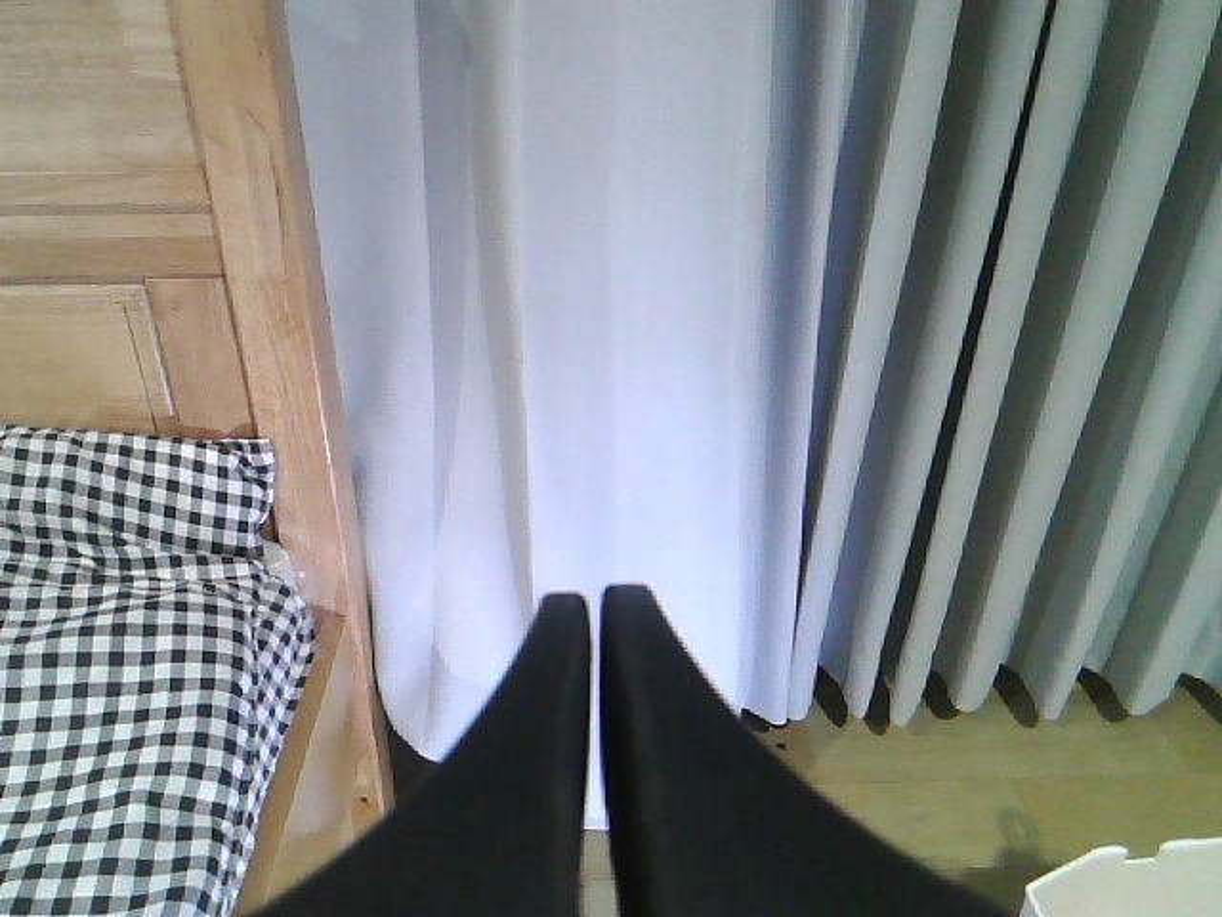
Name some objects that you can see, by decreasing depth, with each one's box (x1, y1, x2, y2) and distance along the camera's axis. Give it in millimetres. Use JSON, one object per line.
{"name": "white sheer curtain", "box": [288, 0, 1222, 757], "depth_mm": 1025}
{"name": "wooden bed frame", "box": [0, 0, 391, 909], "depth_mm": 754}
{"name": "black white checkered bedding", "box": [0, 426, 313, 915], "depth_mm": 663}

